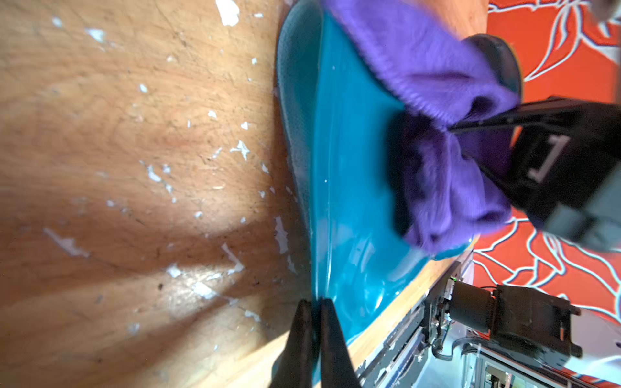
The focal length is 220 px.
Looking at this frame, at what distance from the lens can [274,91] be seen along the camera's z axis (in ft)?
0.359

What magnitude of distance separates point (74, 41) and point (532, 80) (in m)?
0.779

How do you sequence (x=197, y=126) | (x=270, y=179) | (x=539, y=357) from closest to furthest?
1. (x=197, y=126)
2. (x=270, y=179)
3. (x=539, y=357)

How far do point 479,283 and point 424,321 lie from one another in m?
0.435

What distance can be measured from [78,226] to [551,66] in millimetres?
803

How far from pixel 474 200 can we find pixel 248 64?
15.4cm

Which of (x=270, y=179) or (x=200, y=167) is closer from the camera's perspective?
(x=200, y=167)

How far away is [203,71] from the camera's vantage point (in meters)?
0.086

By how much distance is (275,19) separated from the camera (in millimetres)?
107

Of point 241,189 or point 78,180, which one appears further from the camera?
point 241,189

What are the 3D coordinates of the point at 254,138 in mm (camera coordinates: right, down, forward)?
(-29, -22, 104)

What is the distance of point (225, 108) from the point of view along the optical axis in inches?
3.68

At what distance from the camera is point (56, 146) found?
2.41 inches

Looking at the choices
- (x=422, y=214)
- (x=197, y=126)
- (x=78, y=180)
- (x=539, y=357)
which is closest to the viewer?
(x=78, y=180)

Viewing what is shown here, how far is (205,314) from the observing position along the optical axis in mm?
94

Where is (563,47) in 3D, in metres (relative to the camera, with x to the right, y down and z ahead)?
(0.559, -0.296, 0.486)

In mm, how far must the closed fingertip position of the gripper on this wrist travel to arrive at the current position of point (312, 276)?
13

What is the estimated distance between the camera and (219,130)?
9.3cm

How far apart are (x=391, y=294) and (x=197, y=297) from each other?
157 millimetres

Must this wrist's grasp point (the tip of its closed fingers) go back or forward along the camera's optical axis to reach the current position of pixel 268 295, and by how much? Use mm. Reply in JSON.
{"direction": "forward", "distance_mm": 21}

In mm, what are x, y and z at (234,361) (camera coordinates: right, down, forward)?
(-38, 79, 105)

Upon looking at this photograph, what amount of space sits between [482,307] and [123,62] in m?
0.470

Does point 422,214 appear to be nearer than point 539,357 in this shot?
Yes

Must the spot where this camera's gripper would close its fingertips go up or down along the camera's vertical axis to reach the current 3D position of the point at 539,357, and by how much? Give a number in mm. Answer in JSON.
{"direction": "down", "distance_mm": 157}

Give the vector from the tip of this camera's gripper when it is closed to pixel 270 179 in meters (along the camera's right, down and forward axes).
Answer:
(-0.023, -0.055, 0.017)

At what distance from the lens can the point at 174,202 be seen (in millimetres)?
83

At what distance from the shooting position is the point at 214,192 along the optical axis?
9.3 centimetres
